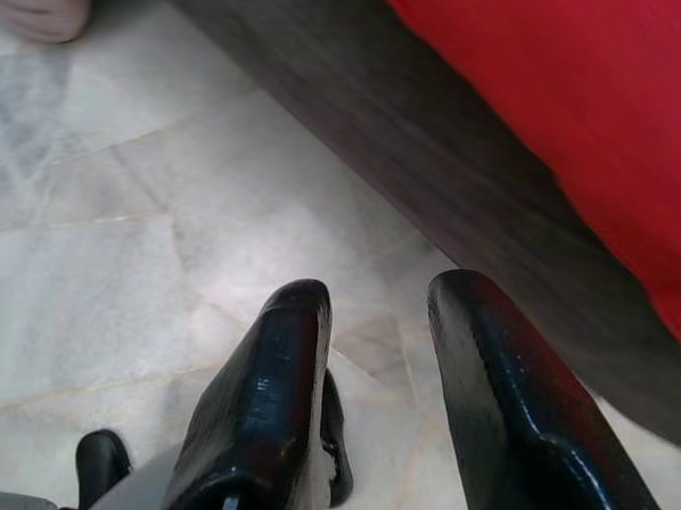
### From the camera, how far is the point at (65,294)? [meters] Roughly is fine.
From the lens, the point at (65,294) is about 0.71 m away.

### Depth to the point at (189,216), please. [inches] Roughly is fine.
In camera coordinates, the point at (189,216) has a depth of 28 in.

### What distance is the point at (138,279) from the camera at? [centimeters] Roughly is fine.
The distance from the camera to the point at (138,279) is 70 cm.

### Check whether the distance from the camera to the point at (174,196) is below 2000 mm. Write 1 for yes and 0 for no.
1

